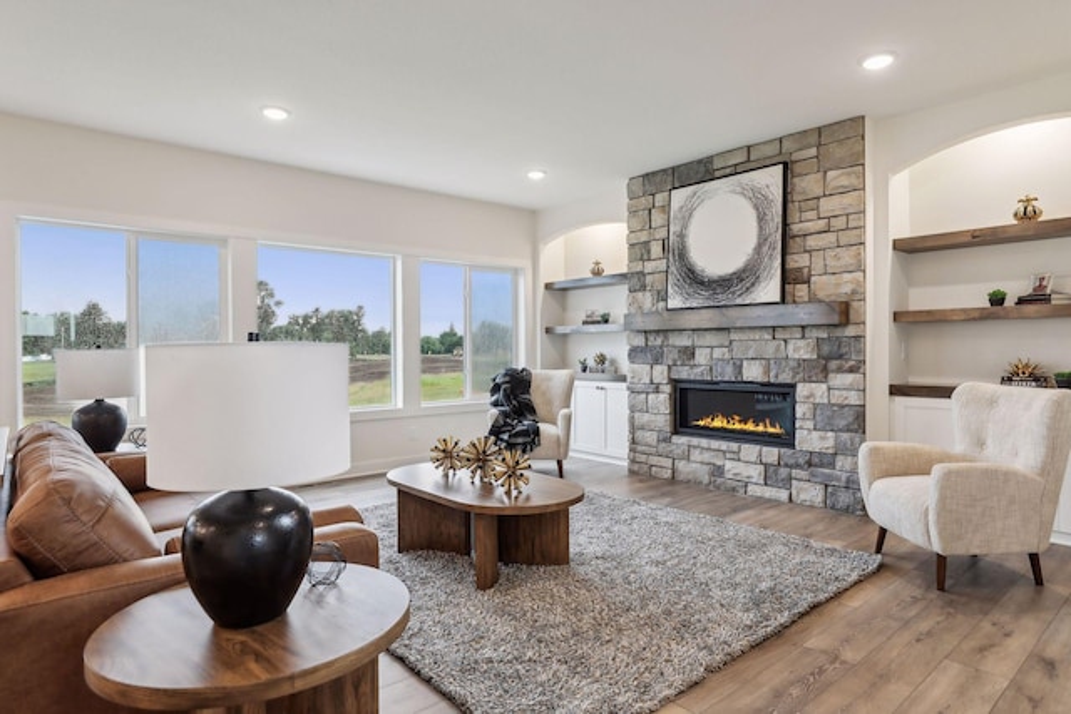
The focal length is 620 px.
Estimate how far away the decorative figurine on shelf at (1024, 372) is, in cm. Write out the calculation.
Opposite edges: (1000, 378), (1055, 382)
Physical size ≈ 34.3 cm
Apparent size = √((1055 - 1000)² + (382 - 378)²) = 55 px
Distance = focal length · physical size / apparent size = 620 · 34.3 / 55 = 386.7 cm
